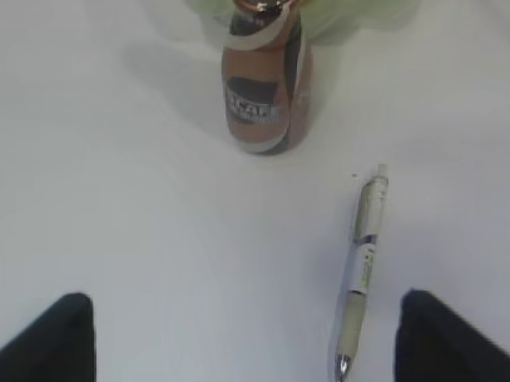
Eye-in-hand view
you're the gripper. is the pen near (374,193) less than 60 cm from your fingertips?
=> yes
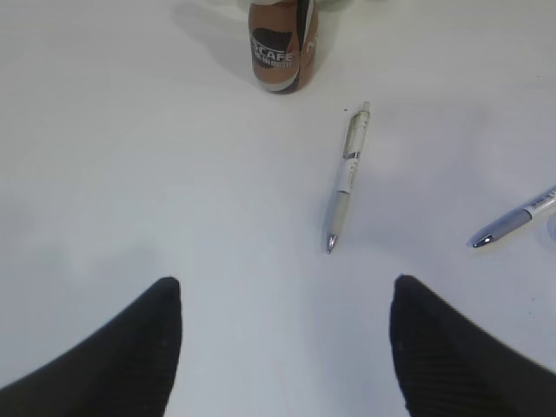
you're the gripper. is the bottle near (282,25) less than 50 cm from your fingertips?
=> yes
